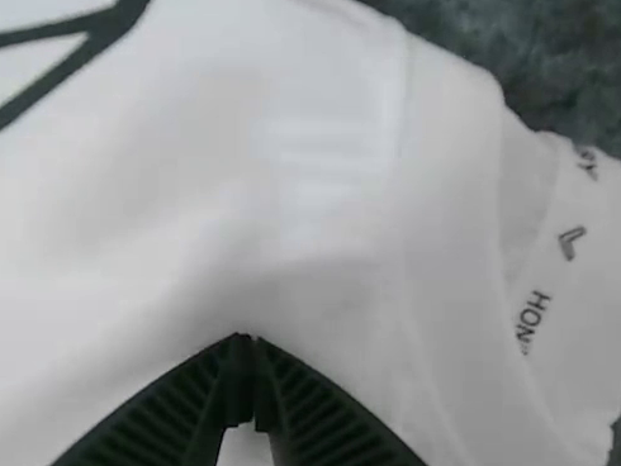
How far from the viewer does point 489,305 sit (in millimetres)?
136

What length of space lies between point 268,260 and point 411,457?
0.05 m

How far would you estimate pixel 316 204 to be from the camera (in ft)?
0.43

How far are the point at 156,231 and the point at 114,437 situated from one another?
0.160 ft

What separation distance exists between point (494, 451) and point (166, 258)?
94mm

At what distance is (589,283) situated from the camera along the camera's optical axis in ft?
0.44

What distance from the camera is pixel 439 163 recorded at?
0.13m

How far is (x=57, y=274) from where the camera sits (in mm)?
136

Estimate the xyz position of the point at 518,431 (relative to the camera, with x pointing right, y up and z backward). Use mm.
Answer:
(51, -48, -142)

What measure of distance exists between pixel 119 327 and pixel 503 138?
0.10m

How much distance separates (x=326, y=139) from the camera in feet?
0.43

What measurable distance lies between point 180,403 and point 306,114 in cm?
6.9

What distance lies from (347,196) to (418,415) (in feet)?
0.19

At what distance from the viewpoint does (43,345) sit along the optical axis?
0.451 feet

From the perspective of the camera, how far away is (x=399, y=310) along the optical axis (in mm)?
137

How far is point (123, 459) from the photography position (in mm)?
101

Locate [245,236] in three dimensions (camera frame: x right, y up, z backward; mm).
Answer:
(-15, -1, -134)

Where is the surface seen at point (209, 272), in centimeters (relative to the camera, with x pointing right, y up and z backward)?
(-2.4, -0.9, -13.4)
